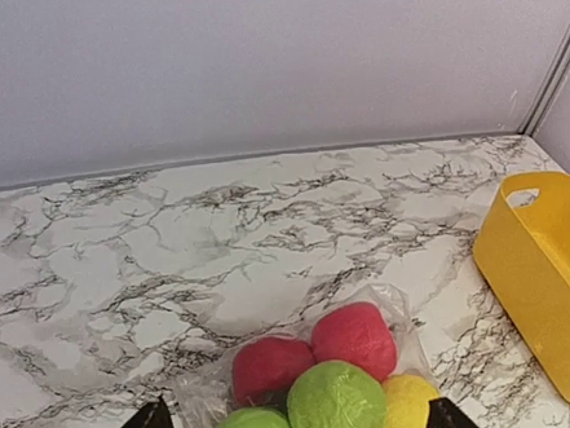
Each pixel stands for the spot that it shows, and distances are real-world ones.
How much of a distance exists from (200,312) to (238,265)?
7.5 cm

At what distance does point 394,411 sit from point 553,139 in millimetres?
833

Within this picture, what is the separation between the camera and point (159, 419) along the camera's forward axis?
0.091 metres

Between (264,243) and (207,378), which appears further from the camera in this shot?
(264,243)

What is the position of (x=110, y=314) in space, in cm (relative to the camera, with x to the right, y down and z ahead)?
(-17.9, 10.4, 41.8)

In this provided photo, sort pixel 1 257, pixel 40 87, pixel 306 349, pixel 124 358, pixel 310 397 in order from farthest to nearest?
1. pixel 40 87
2. pixel 1 257
3. pixel 124 358
4. pixel 306 349
5. pixel 310 397

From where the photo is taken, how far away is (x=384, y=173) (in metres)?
0.665

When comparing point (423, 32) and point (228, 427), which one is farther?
point (423, 32)

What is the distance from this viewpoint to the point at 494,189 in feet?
2.277

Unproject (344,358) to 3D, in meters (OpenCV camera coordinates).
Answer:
(0.047, 0.116, 0.336)

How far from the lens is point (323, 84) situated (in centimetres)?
62.6

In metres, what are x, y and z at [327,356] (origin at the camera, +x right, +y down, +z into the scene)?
(0.034, 0.116, 0.343)

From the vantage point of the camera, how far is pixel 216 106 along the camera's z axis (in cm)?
58.7

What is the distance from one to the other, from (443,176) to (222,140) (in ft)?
1.192

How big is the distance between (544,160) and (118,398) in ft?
2.901

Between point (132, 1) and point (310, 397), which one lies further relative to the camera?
point (132, 1)

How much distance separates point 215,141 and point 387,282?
0.315 metres

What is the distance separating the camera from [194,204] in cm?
55.2

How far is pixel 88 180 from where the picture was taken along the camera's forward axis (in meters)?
0.548

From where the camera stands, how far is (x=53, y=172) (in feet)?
1.795

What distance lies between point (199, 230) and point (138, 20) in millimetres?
264

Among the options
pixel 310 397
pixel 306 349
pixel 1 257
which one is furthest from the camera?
pixel 1 257

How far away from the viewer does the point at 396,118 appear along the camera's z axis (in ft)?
2.398
